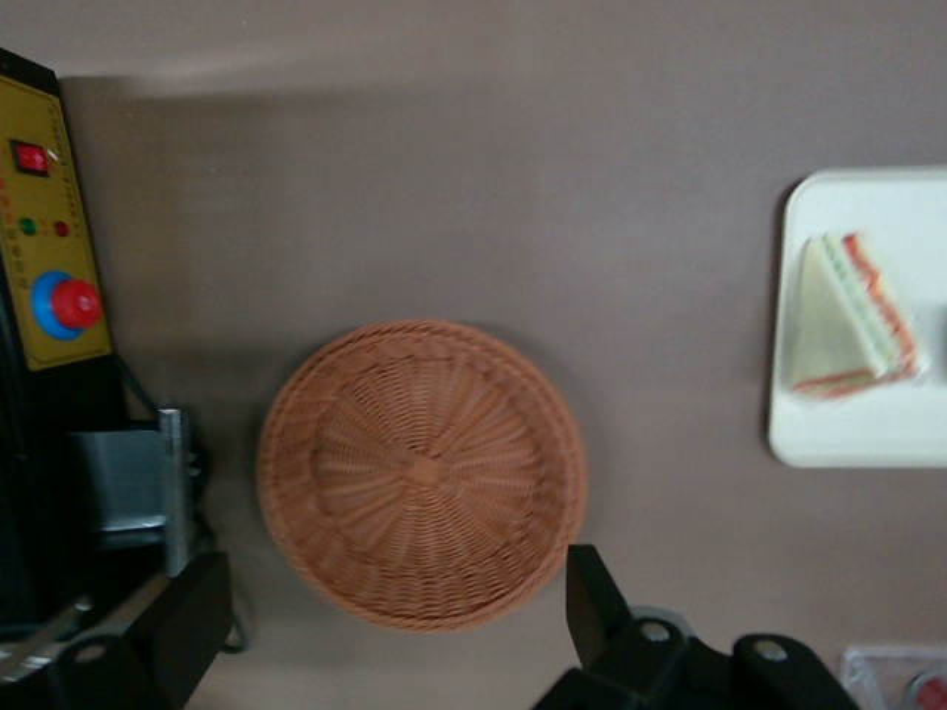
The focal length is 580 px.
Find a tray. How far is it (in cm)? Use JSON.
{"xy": [845, 443], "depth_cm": 54.0}
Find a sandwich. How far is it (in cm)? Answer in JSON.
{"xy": [848, 318], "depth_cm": 47.7}
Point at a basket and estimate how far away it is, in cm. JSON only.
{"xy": [420, 472], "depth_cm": 55.5}
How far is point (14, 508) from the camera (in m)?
0.447
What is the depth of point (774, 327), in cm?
52.7
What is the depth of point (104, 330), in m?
0.541
